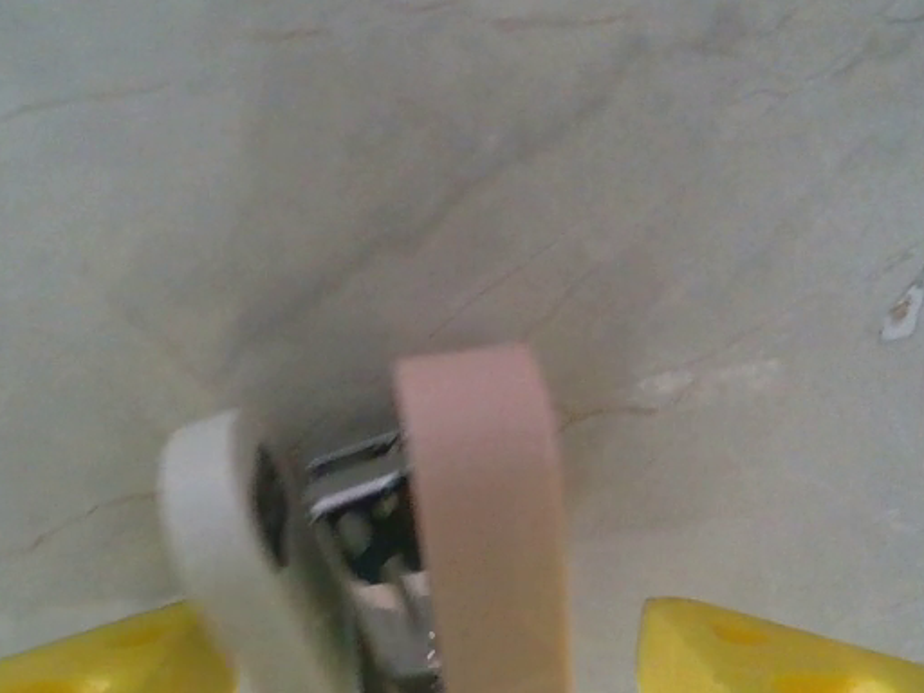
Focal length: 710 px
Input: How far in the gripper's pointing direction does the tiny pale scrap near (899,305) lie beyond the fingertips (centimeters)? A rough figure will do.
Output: Approx. 2 cm.
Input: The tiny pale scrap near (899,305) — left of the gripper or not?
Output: Nope.
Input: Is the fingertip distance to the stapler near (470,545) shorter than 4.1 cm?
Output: Yep.
